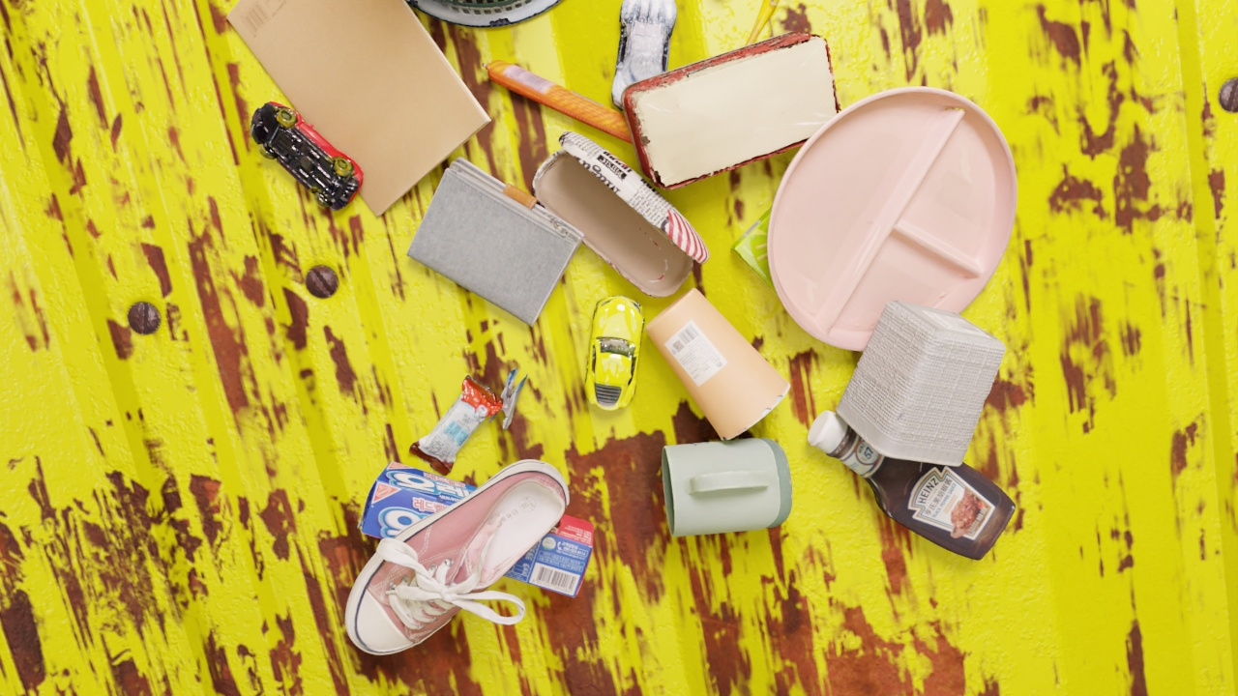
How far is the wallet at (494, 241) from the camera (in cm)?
78.0
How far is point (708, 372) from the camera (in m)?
0.747
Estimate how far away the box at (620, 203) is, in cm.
75.6
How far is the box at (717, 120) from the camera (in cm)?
73.1
